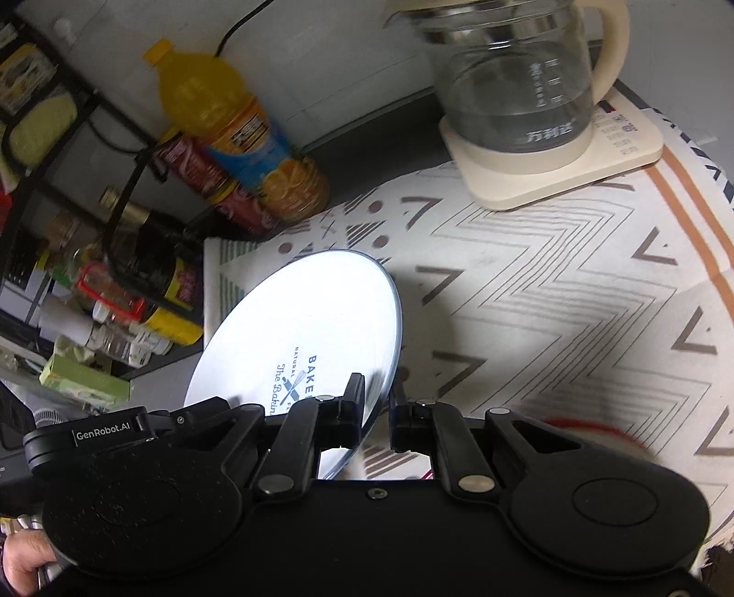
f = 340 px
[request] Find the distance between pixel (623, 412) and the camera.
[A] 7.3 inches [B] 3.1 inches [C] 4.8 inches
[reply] A
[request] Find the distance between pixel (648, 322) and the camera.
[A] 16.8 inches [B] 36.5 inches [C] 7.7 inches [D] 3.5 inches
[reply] C
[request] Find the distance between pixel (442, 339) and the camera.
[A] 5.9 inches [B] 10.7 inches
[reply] B
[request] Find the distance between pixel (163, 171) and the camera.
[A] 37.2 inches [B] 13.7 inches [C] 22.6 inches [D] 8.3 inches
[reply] B
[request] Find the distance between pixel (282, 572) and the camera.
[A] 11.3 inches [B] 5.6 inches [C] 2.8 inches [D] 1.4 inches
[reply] D
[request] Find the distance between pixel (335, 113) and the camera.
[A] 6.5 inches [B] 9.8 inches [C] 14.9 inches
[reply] C
